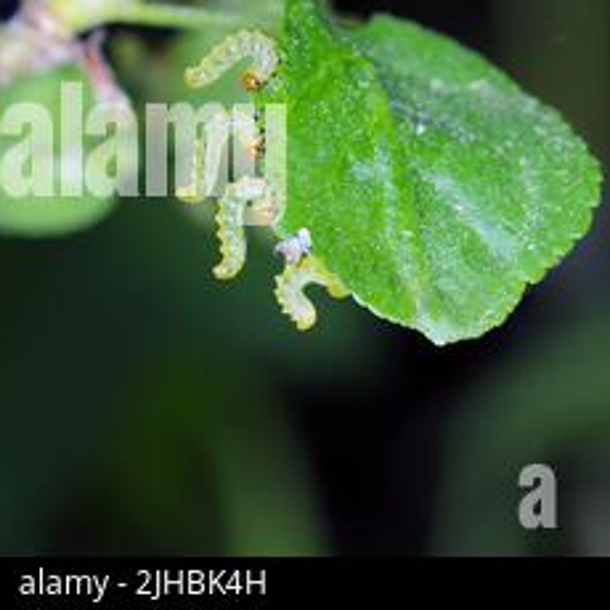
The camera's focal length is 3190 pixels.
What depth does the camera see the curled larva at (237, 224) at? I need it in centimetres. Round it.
Around 24 cm.

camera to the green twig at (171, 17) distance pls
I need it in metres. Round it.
Around 0.27 m.

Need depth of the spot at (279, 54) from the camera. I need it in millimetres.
Around 245 mm.

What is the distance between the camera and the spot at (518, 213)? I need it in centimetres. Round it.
Around 25 cm.

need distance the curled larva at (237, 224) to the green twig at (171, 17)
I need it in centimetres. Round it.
Around 3 cm.

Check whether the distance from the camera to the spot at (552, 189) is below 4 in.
No.

